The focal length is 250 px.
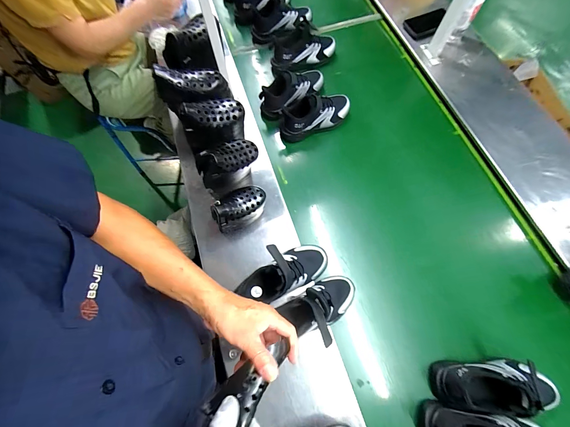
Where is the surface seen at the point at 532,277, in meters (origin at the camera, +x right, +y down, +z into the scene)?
(0.591, 0.153, 0.606)

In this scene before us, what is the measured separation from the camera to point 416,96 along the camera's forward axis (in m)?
0.789

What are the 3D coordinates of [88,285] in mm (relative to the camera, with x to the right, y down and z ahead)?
(-176, 64, 227)

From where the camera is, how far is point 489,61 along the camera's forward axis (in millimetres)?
796

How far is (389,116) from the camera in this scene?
2.508ft

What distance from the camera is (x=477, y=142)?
739 millimetres

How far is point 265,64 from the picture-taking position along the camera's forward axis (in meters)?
0.846

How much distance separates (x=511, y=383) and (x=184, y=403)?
0.555 metres

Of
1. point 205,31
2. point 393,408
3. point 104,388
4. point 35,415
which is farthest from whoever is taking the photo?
point 205,31

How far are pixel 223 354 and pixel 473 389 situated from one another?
490 millimetres

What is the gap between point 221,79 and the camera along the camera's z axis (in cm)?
58.0

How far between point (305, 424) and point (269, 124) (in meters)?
0.760

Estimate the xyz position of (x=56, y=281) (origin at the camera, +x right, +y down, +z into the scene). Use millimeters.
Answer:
(-184, 55, 204)

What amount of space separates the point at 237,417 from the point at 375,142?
719 mm

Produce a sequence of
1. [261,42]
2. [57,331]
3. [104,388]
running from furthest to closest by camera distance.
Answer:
1. [261,42]
2. [104,388]
3. [57,331]

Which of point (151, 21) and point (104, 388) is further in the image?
point (151, 21)

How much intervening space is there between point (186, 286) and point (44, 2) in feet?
2.797

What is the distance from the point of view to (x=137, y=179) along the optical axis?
4.932 feet

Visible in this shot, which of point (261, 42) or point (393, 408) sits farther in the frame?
point (261, 42)

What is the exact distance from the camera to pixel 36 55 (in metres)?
0.817

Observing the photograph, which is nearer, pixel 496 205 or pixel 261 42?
pixel 496 205

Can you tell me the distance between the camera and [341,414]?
0.488m

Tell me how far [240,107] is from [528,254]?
30.25 inches
